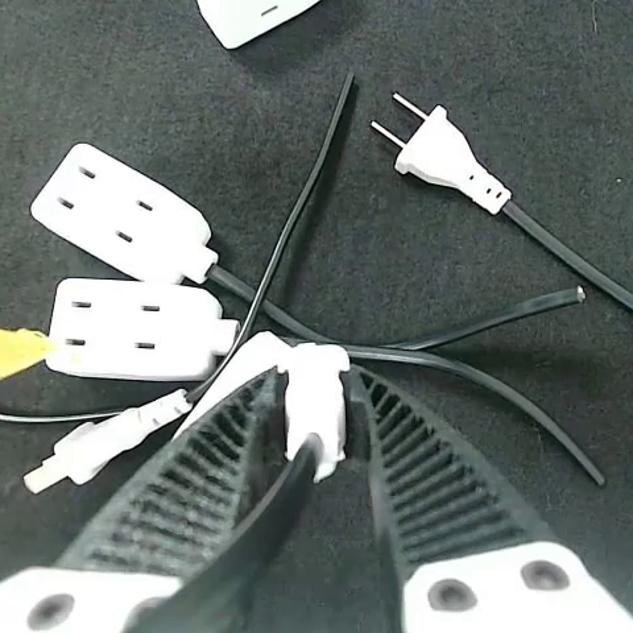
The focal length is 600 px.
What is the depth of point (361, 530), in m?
0.187
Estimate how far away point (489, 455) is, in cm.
18.9
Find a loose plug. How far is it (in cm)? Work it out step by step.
Location: (442, 157)
Endpoints: (416, 176), (465, 138)
Size in the image = √((465 − 416)² + (176 − 138)²) = 62 px
Physical size ≈ 2.0 cm
Depth = focal length × physical size / size in the image = 600 × 2.0 / 62 = 19.4 cm
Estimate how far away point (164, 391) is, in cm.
19.9
